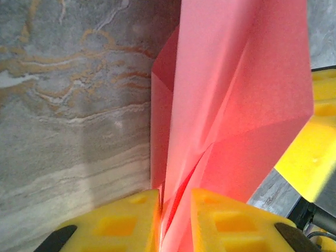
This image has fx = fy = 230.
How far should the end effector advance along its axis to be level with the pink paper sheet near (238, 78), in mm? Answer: approximately 30mm
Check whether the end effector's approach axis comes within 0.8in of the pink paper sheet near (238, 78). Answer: nope
